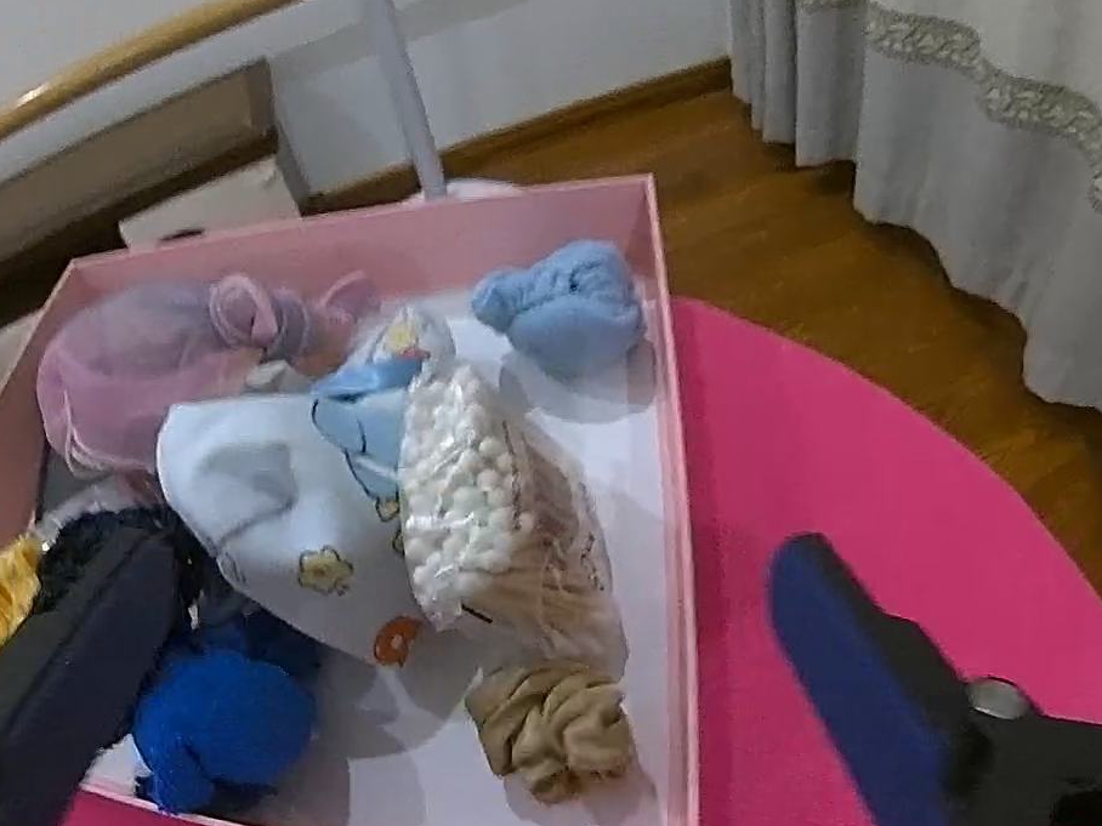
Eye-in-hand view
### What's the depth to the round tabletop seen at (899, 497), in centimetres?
22.0 centimetres

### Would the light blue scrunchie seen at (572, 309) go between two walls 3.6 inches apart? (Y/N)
Y

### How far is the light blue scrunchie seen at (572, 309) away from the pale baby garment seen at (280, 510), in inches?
5.0 inches

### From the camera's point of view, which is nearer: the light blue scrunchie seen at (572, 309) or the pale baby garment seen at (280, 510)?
The pale baby garment

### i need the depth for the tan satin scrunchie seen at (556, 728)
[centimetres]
17.2 centimetres

